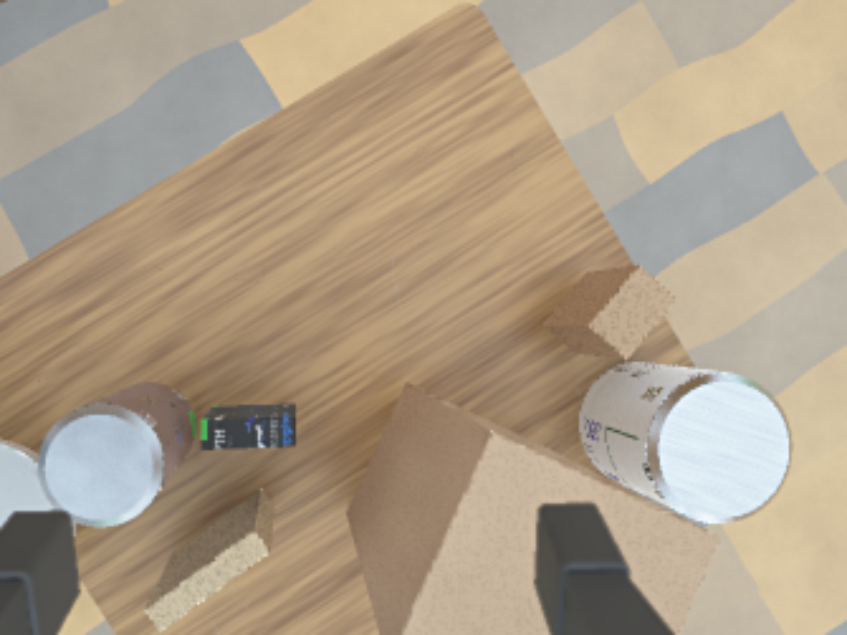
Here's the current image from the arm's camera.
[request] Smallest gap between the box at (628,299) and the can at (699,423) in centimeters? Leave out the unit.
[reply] 2
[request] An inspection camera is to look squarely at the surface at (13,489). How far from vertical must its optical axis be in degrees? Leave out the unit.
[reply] 0
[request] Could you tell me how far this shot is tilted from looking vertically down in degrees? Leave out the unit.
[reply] 9
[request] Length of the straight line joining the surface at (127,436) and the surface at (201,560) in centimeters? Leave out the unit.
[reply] 9
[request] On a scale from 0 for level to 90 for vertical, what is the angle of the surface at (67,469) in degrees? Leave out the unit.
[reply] 0
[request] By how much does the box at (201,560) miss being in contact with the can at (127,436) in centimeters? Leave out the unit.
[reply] 4
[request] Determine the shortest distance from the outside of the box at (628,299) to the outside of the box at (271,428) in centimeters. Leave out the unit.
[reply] 16
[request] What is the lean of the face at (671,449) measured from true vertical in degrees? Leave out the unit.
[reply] 88
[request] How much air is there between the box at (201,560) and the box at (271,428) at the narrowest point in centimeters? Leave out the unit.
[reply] 3
